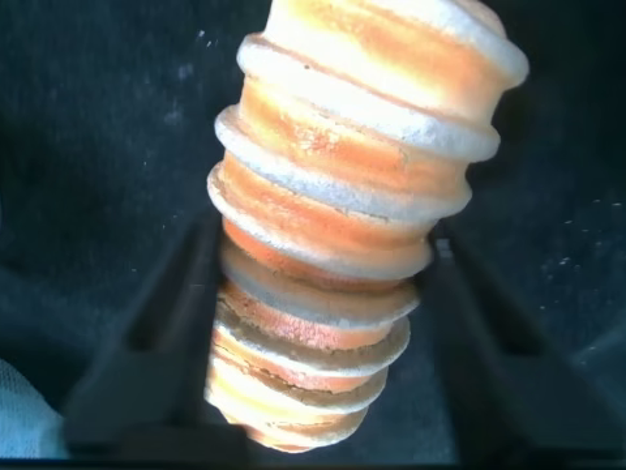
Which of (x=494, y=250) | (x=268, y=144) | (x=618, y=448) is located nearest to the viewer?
(x=618, y=448)

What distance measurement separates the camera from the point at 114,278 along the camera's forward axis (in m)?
0.144

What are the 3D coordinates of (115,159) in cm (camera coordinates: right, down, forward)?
(-5.8, -2.2, 12.0)

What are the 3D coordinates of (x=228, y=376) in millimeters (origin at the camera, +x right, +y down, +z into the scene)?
(-25, 41, 122)

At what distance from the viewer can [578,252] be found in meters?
0.124

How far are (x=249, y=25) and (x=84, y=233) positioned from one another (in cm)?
8.5

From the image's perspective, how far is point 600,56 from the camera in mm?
100

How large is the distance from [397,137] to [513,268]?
2.56 inches

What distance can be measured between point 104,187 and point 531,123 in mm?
119

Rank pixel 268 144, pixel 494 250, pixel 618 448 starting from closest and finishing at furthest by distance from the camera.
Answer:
pixel 618 448
pixel 268 144
pixel 494 250

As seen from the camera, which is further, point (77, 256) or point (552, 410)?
point (77, 256)

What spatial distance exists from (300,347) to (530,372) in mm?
53

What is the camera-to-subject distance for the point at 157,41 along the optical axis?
0.337 ft

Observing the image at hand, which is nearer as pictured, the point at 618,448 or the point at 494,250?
the point at 618,448

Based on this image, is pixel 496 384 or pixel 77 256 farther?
pixel 77 256

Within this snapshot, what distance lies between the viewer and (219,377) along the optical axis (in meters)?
0.124

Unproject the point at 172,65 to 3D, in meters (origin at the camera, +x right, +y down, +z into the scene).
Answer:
(-0.036, -0.043, 0.106)

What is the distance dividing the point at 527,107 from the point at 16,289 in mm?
176

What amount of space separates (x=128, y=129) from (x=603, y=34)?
0.118 metres

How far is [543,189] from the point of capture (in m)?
0.116

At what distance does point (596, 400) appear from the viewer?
0.081 metres

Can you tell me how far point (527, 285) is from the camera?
0.131 m

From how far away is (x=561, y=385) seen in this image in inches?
3.29
